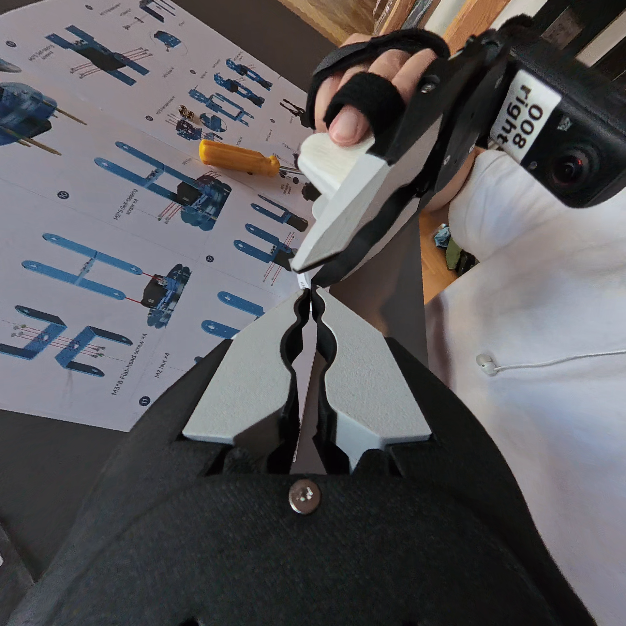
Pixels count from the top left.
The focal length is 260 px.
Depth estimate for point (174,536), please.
4.5 cm.
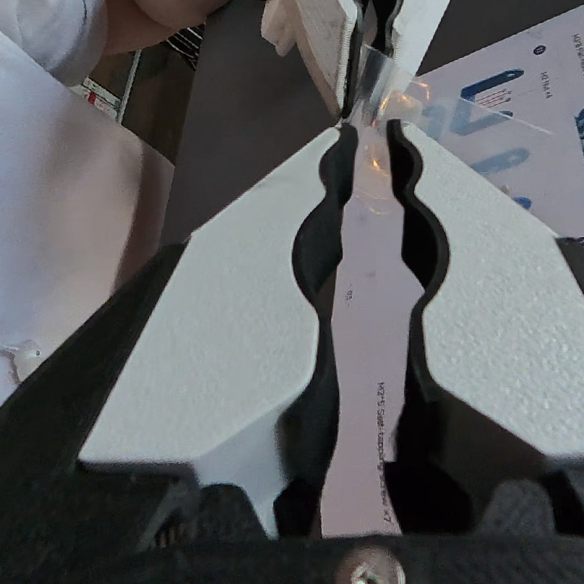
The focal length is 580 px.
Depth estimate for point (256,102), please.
32.3 cm.
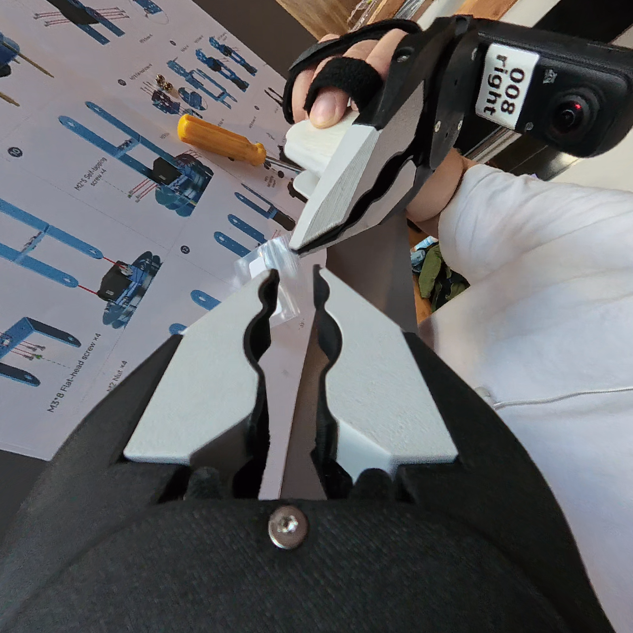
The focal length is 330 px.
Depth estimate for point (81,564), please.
4.6 cm.
